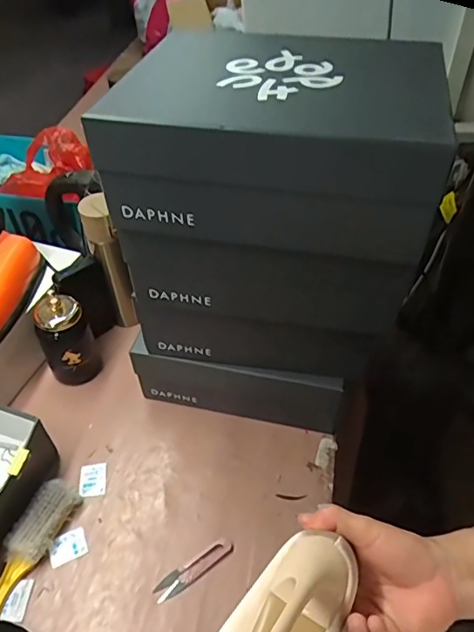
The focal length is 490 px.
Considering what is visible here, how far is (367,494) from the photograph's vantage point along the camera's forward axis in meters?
1.135

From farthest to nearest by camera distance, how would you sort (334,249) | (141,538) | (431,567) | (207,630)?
(141,538) > (207,630) > (334,249) > (431,567)

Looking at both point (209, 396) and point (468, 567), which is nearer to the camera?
point (468, 567)

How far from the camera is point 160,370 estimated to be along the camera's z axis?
0.709m

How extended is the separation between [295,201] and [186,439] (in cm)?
43.5

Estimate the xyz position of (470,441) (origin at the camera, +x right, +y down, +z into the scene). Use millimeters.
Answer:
(466, 252, 990)

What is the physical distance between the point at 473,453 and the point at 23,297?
897mm

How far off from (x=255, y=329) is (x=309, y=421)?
0.212 m

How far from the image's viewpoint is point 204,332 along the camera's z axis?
62.0cm

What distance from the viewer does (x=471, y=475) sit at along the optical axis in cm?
102.9

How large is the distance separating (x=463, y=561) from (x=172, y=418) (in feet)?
1.532

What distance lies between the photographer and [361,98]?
1.588ft

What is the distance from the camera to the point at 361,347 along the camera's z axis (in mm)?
573

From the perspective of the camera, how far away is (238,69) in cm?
46.8

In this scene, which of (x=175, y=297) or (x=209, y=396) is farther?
(x=209, y=396)

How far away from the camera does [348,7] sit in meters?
0.575

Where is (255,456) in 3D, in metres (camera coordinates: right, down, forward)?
(0.027, 0.200, 0.704)

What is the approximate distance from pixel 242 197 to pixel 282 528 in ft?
1.428

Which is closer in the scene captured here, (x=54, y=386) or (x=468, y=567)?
(x=468, y=567)

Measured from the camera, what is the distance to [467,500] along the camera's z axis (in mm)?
1058

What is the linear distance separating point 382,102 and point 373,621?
0.437 meters

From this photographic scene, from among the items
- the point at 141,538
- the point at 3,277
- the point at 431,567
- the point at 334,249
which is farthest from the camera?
the point at 3,277

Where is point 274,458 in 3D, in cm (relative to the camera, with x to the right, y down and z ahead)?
(5.3, 20.1, 69.8)
